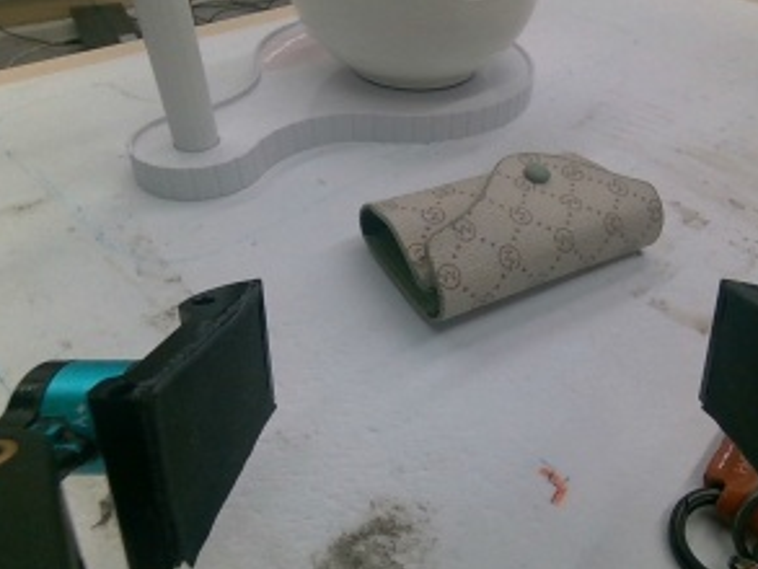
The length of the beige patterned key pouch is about 11 centimetres.
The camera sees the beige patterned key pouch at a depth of 19 centimetres.
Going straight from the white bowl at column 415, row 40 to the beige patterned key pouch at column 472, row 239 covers 14 centimetres.
